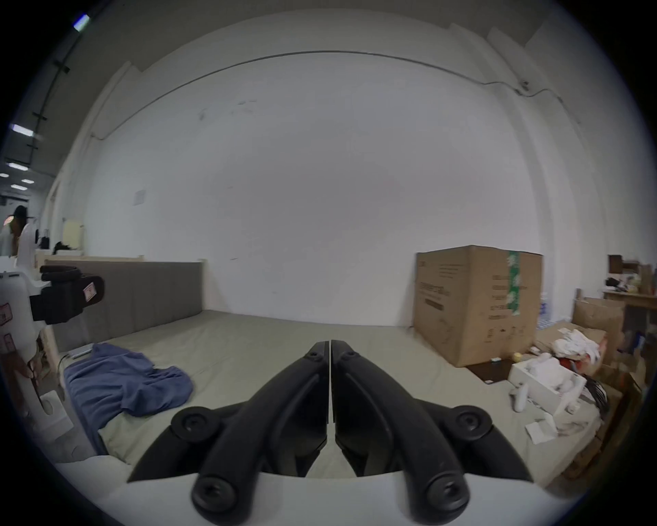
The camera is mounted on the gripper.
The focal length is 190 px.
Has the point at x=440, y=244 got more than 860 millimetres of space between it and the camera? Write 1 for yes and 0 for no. 1
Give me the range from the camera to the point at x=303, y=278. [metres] around 1.250 metres
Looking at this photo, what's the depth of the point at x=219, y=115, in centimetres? around 130.0 centimetres
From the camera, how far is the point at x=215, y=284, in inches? around 50.7 inches
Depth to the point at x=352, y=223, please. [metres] around 1.234 metres
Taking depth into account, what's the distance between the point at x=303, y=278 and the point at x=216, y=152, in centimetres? around 130.7 centimetres
